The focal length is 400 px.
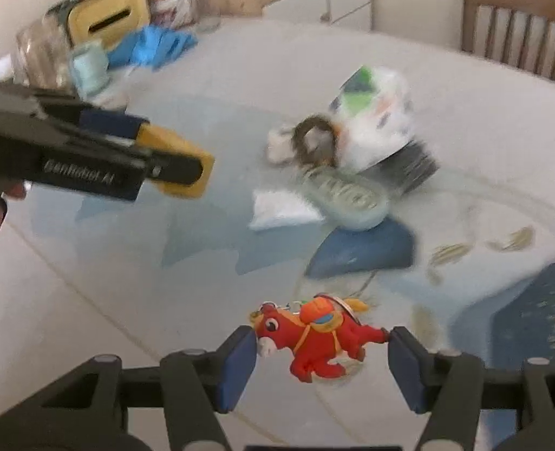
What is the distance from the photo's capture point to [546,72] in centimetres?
93.3

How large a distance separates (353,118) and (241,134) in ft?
0.510

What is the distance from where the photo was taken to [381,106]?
33.8 centimetres

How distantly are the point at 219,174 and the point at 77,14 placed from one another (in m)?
0.502

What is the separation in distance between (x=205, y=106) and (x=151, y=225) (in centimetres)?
21.0

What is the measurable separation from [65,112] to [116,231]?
0.144m

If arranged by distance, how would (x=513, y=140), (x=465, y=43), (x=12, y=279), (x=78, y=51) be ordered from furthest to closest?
(x=465, y=43)
(x=78, y=51)
(x=513, y=140)
(x=12, y=279)

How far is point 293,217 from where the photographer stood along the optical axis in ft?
1.063

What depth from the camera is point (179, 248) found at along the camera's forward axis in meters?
0.338

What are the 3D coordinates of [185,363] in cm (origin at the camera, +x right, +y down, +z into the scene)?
(-2.3, 3.3, 9.3)

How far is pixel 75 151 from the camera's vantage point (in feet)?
0.546

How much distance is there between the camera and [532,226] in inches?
11.87

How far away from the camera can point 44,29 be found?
0.388m

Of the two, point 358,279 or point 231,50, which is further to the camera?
point 231,50

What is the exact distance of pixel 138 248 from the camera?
0.345 m

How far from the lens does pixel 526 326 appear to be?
241 mm

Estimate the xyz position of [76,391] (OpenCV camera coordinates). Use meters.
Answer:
(-0.047, 0.036, 0.078)

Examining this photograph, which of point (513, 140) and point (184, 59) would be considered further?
point (184, 59)

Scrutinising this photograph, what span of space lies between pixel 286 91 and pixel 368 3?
892 millimetres

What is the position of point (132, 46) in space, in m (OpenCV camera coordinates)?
(-0.274, -0.328, 0.658)

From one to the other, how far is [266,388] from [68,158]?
0.178 metres

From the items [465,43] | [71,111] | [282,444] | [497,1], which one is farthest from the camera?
[465,43]

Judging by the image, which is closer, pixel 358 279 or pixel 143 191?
pixel 358 279
